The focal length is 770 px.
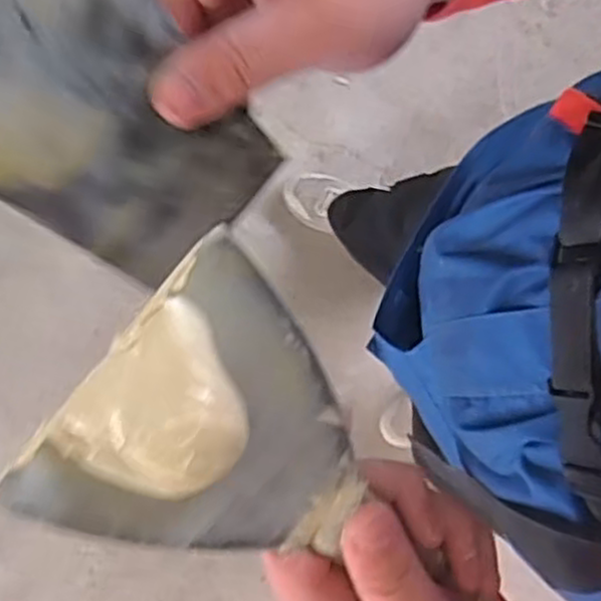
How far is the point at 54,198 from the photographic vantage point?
24.0cm

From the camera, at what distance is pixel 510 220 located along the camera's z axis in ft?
1.482

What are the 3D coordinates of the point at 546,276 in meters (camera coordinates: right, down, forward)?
(0.135, -0.014, 0.416)

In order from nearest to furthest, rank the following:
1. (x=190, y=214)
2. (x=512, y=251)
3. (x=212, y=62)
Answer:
(x=212, y=62) < (x=190, y=214) < (x=512, y=251)

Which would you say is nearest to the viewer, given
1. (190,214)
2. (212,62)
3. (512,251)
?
(212,62)

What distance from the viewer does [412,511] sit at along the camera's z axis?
0.923ft

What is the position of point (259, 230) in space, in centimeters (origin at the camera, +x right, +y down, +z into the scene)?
(-7.9, -14.5, 154.3)

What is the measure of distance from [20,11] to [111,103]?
41mm

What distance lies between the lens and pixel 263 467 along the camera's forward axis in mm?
254

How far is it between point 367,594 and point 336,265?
4.271ft

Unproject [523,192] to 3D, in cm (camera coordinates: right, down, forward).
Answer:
(13.3, -6.5, 44.7)

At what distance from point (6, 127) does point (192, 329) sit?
76 millimetres

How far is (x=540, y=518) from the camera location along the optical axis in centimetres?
43.9

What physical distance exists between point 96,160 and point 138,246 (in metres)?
0.042

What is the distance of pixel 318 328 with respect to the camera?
4.938 ft

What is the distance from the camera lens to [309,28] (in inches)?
9.34

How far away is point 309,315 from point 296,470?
125.6 centimetres

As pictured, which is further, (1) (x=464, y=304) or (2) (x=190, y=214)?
(1) (x=464, y=304)

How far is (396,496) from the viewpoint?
0.925 ft

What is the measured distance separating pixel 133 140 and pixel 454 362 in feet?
0.943

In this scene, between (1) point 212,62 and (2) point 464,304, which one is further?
(2) point 464,304

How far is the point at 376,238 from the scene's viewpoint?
1.365 meters
